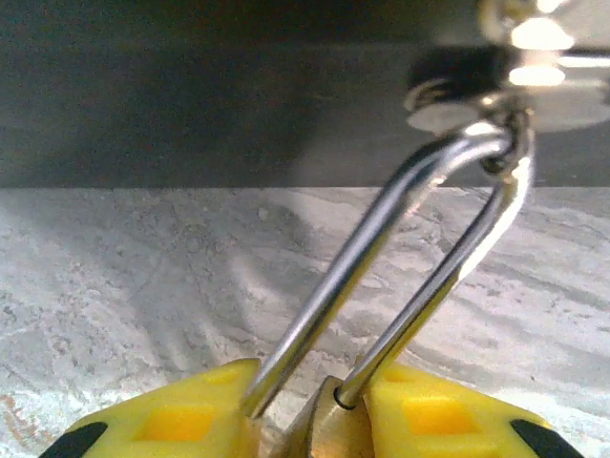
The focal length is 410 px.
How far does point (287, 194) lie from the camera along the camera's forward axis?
10.5 cm

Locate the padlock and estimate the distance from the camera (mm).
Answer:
(319, 436), 74 mm

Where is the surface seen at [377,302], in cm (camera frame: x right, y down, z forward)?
(1.8, 1.8, 10.2)

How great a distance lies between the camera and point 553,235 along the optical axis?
103 mm

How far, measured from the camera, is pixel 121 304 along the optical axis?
0.338 feet

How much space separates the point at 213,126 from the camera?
0.216 ft

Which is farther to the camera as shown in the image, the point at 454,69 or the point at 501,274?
the point at 501,274

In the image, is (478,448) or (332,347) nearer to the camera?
(478,448)

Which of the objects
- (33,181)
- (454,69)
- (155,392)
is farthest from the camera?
(33,181)

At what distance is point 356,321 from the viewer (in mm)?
102

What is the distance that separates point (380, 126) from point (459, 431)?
0.052 metres

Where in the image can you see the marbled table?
(116, 288)

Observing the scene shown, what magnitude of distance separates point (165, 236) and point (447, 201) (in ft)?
0.238

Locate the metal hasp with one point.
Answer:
(526, 89)

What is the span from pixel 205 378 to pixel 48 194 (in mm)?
67

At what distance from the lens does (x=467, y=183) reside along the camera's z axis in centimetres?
10.2

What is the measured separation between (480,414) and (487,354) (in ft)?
0.130

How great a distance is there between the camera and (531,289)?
0.335 feet

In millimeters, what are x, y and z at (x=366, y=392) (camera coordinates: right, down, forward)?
(11, 30, 75)

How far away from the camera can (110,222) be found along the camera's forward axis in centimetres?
10.5

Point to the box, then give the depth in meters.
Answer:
(221, 100), 0.057 meters
